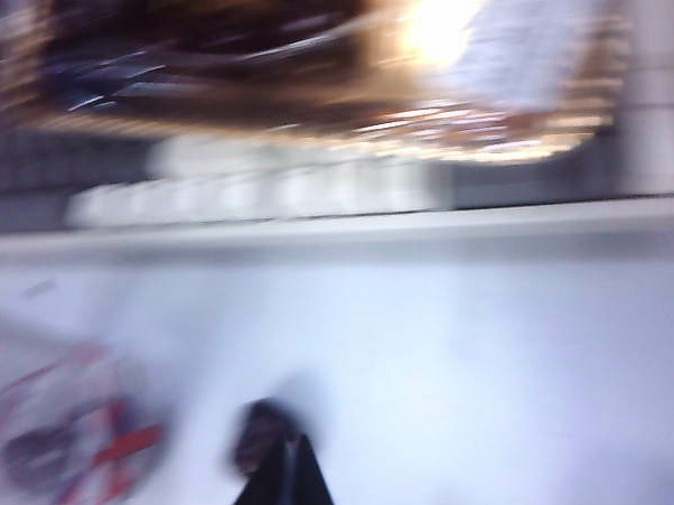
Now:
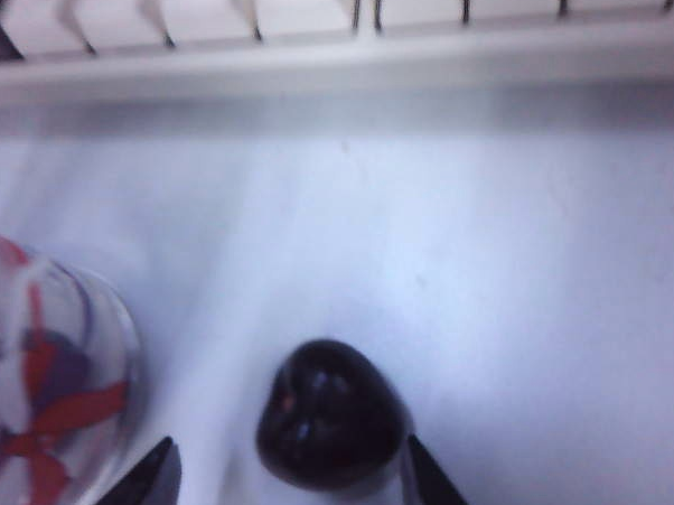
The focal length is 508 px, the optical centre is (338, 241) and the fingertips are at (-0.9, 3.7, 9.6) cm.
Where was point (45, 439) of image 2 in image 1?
[119, 455]
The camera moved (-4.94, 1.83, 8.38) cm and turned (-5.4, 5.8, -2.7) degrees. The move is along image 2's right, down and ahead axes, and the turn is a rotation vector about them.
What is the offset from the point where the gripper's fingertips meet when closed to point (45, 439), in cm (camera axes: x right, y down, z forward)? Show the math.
Match in image 1: (119, 455)
Lens distortion: small
With the camera's turn undone = (119, 455) rotated by (5.4, -5.8, 2.7) degrees = (55, 398)
Parallax in y = 398 - 439 = -41 px
Pixels from centre = 398 - 241 = 157 px
Depth = (focal length * move down - pixels from centre * move ahead) / parallax = (508 * 1.83 - 157 * 8.38) / (-41) = (929.64 - 1315.66) / (-41) = -386.02 / (-41) = 9.4 cm
Right of the camera = (x - centre x) * depth / focal length = (45 - 338) * 9.4 / 508 = -5.4 cm
Down from the camera = (y - centre y) * depth / focal length = (439 - 241) * 9.4 / 508 = 3.7 cm
Offset = (right, down, depth) - fingertips = (-5.4, 3.7, 9.4) - (-0.9, 3.7, 9.6) = (-4.5, 0.0, -0.2) cm
Would the fingertips close on that exact spot? maybe
